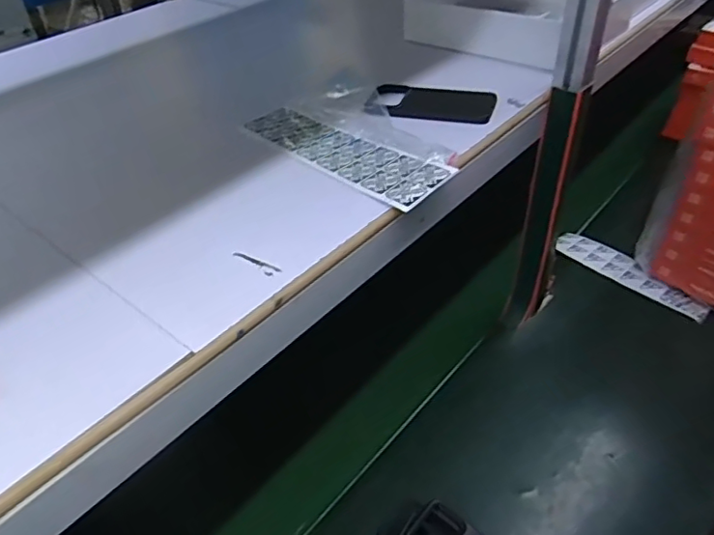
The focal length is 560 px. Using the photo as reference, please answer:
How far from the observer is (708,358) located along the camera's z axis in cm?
105.8

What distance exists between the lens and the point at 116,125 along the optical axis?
1.321 metres

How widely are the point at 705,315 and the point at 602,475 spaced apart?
1.494ft

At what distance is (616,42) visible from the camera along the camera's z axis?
1.062 metres

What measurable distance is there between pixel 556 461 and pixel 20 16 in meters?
2.021

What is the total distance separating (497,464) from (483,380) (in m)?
0.138

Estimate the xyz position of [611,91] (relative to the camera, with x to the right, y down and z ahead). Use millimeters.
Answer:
(546, -379, 1229)

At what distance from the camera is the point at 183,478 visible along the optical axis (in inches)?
32.77

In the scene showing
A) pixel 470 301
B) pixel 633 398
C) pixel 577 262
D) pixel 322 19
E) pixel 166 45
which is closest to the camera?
pixel 470 301

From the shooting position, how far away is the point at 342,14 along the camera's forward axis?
142.4 cm

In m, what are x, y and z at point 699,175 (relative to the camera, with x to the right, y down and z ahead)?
(0.584, -0.157, 0.979)

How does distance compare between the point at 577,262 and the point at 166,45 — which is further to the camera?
the point at 166,45

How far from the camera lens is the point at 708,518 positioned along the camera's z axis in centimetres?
78.0

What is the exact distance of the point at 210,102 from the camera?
1.435 meters

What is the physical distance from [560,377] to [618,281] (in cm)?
29.8

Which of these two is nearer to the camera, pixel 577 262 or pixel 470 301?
pixel 470 301

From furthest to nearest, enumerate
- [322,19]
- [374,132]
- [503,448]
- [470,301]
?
[322,19]
[470,301]
[503,448]
[374,132]

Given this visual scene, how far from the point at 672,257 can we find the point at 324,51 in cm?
96.3

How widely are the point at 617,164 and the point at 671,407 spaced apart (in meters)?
0.561

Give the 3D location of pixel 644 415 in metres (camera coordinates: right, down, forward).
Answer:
(0.514, 0.265, 1.023)

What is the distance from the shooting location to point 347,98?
0.744 meters

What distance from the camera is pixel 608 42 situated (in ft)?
3.445

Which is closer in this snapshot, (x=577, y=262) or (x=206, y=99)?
(x=577, y=262)
